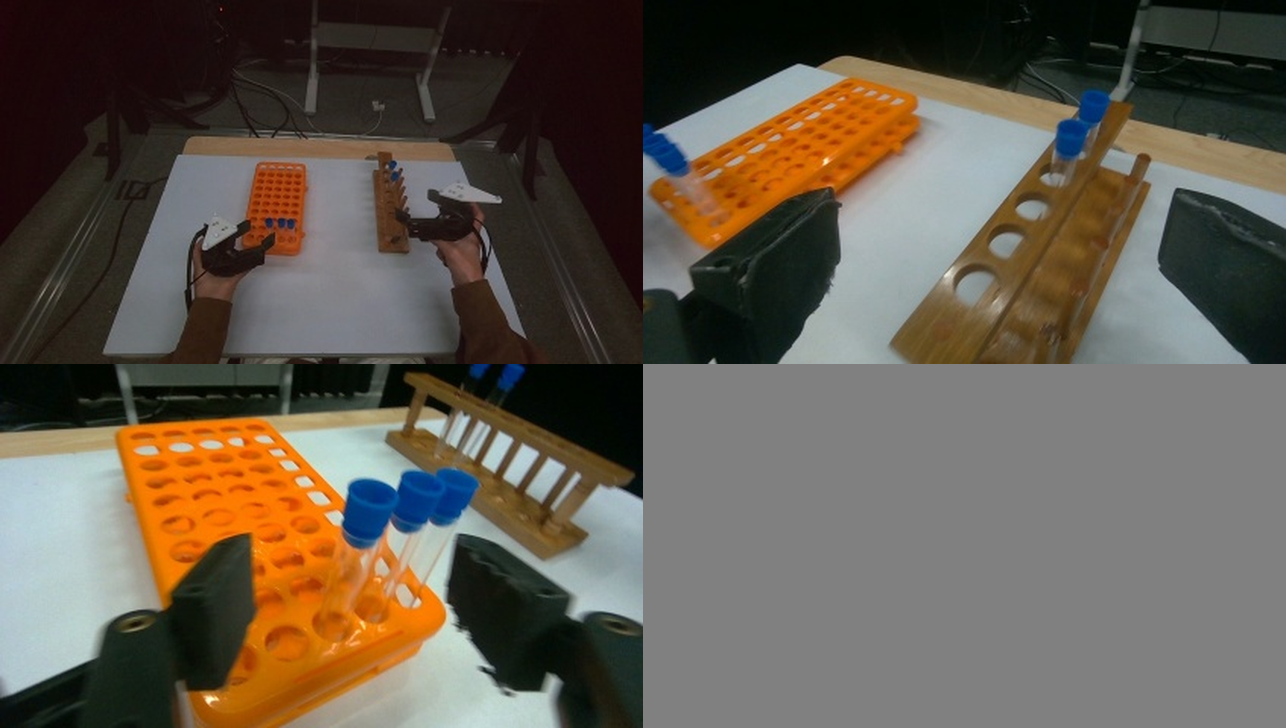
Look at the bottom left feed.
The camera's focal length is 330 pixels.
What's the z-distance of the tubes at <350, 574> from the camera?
Close to 0.121 m.
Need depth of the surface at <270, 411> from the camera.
I'd say 2.074 m.
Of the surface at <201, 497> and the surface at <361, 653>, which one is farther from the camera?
The surface at <201, 497>.
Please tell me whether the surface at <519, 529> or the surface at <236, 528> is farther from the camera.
The surface at <519, 529> is the farther one.
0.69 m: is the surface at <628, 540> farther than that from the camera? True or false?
False.
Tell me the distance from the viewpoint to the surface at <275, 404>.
That's 2.164 m.
